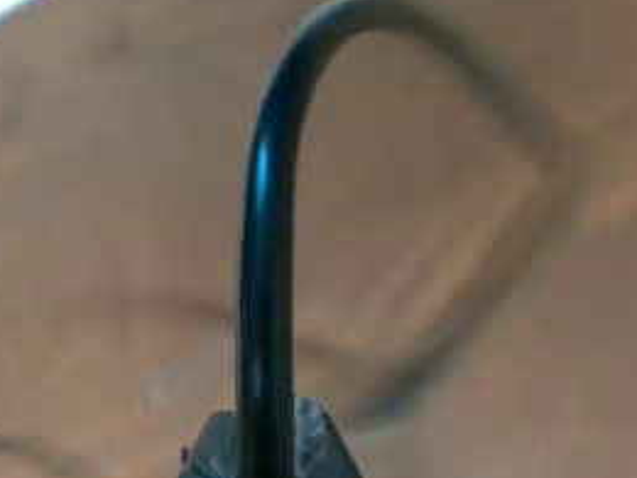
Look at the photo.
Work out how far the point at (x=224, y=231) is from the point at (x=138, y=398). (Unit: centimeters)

11

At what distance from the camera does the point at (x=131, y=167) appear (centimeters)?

51

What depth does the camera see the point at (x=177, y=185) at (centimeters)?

50

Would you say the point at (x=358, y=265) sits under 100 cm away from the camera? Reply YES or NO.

YES

